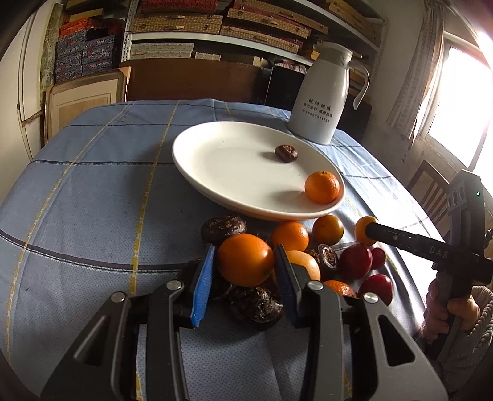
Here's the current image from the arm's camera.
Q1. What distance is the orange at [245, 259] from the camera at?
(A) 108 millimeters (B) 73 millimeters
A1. A

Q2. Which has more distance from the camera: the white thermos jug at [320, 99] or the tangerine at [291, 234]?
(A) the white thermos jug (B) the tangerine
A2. A

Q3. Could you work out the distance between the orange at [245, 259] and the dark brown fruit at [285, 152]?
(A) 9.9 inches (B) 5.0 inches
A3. A

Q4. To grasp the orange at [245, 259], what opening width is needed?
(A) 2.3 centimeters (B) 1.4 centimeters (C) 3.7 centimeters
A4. C

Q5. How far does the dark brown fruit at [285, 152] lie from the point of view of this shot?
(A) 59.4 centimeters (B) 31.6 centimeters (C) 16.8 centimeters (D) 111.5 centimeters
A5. B

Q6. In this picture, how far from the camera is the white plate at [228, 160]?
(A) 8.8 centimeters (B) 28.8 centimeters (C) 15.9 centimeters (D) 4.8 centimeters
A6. B

